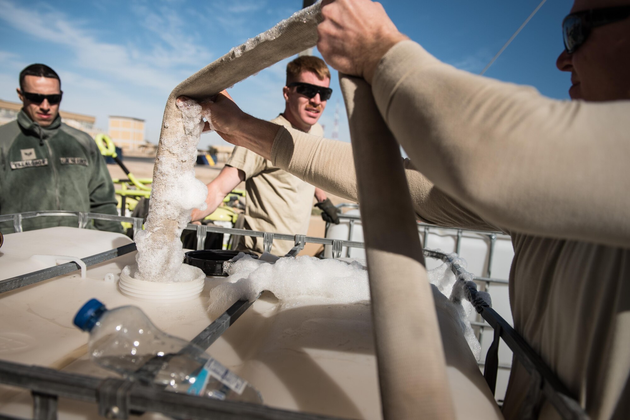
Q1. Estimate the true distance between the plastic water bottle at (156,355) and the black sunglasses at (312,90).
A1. 112.9cm

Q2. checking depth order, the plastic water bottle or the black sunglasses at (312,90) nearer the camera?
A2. the plastic water bottle

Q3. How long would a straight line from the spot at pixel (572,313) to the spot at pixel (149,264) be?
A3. 64.5cm

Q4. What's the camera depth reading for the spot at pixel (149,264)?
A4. 80.7cm

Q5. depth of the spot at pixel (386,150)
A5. 55.6cm

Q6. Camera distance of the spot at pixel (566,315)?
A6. 55.9cm

